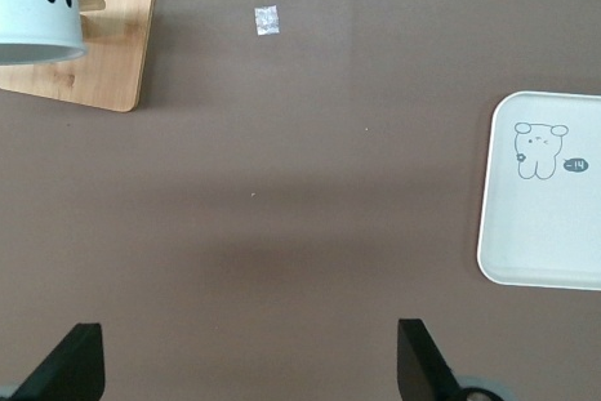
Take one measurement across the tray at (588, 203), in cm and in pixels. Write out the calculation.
True size: about 21.9 cm
Edges: (584, 288), (596, 97)
Size in pixels = sqrt((596 - 584)^2 + (288 - 97)^2) = 191 px
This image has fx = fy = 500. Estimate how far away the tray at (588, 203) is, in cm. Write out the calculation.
Depth = focal length * true size / size in pixels = 500 * 21.9 / 191 = 57.3 cm
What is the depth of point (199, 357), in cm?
59.2
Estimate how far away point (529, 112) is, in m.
0.552
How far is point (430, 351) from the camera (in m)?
0.127
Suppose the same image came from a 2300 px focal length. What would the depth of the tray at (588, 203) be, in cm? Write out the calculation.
Depth = focal length * true size / size in pixels = 2300 * 21.9 / 191 = 263.7 cm
